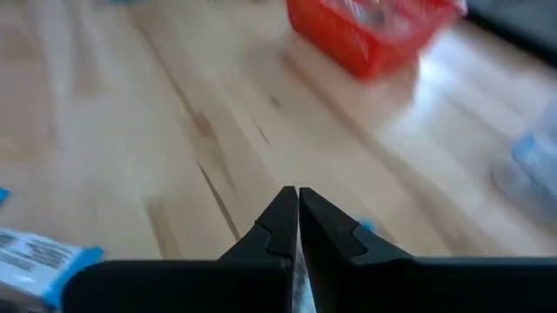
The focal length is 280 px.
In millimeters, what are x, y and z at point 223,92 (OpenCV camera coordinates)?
(-49, -57, 262)

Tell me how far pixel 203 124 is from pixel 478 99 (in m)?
0.252

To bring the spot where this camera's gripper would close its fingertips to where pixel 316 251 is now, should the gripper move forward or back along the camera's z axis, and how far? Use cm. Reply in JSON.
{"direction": "back", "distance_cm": 2.8}

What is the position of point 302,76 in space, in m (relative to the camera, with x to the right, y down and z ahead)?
(0.025, -0.076, 0.278)

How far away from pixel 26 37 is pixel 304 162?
1.114 feet

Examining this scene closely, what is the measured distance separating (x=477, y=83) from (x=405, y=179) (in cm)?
15.2

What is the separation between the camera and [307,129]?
0.236 meters

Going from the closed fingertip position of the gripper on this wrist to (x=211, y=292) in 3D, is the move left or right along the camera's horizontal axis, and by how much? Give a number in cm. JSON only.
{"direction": "left", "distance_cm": 1.9}

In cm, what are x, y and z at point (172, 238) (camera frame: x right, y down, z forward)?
(-6.6, 5.3, 17.9)

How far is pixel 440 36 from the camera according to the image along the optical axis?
0.330 m

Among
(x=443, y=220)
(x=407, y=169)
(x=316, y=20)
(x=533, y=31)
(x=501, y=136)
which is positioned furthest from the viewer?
(x=533, y=31)

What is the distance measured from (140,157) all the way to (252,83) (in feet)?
0.396

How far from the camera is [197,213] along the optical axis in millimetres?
189

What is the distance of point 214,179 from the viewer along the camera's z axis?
0.206 meters

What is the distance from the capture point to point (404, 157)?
0.724 ft

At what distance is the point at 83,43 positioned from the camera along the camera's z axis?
30.6 cm

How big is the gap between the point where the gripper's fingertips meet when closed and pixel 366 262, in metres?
0.053

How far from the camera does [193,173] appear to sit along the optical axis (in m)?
0.209

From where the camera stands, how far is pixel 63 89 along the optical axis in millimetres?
262

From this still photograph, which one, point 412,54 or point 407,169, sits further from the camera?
point 412,54

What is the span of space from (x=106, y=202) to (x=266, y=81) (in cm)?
16.9

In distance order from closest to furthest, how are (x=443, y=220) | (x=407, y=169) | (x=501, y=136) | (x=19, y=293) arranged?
(x=19, y=293), (x=443, y=220), (x=407, y=169), (x=501, y=136)

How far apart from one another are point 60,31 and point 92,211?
0.253 m

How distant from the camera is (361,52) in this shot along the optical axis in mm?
246

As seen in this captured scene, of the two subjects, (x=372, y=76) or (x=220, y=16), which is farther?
(x=220, y=16)

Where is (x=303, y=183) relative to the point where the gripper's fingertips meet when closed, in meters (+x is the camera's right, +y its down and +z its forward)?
(0.008, 0.003, 0.096)

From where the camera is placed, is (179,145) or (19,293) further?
(179,145)
